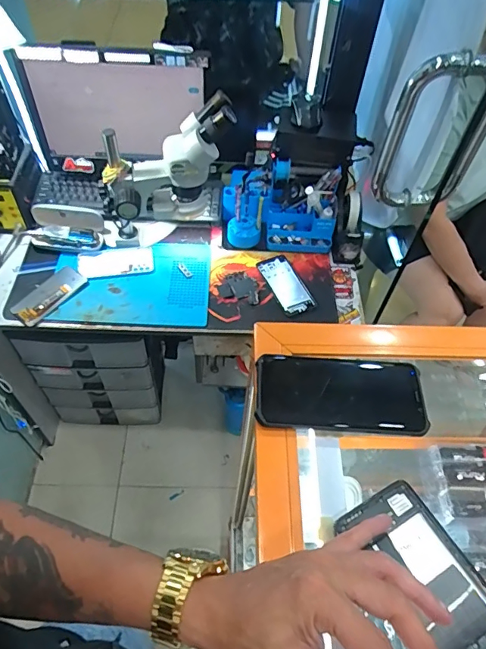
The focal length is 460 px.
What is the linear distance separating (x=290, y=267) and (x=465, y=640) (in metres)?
0.804

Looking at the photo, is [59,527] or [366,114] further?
[366,114]

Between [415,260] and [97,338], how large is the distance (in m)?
0.886

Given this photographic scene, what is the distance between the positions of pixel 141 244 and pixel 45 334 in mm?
320

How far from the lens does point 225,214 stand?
1.085 metres

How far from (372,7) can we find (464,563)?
949 millimetres

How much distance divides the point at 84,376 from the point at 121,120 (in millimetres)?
663

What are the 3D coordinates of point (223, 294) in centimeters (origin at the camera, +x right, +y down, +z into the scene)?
(-4.2, -6.4, 98.6)

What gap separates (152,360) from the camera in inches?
49.46

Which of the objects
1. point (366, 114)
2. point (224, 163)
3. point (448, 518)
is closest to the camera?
point (448, 518)

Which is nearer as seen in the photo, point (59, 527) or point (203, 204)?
point (59, 527)

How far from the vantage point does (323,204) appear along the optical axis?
3.415ft

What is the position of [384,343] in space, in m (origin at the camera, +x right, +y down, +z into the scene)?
(0.141, 0.019, 0.462)

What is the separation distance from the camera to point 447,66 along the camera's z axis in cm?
78.1

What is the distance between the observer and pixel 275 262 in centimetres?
104.0

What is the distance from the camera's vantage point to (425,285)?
132.3 cm

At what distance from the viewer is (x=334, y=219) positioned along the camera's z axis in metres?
1.042

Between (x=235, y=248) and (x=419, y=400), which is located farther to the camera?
(x=235, y=248)

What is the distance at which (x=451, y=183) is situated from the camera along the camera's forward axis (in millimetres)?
923

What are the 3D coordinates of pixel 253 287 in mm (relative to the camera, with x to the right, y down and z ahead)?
(23, -80, 999)

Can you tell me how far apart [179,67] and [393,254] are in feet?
2.386

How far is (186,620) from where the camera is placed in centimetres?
28.2

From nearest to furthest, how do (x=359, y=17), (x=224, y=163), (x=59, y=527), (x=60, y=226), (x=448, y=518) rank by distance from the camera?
(x=59, y=527)
(x=448, y=518)
(x=359, y=17)
(x=60, y=226)
(x=224, y=163)
